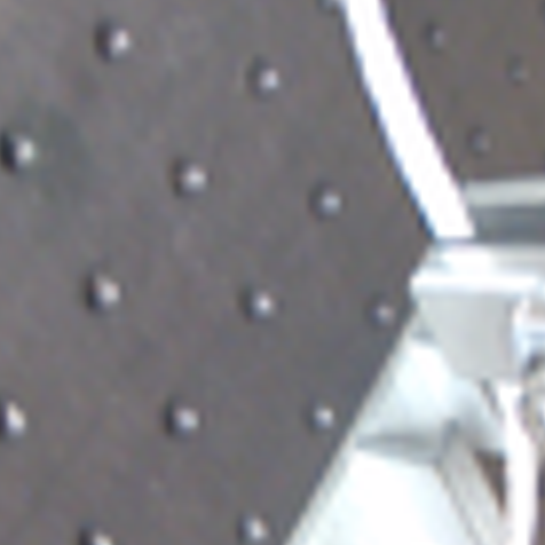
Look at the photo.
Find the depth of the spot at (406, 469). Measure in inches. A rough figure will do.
7

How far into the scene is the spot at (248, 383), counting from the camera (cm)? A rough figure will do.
17

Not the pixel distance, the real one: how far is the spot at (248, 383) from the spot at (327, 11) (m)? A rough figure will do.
0.07

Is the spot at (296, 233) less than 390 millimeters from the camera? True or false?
true

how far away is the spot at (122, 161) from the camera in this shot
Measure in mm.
152

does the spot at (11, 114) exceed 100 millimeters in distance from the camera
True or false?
true

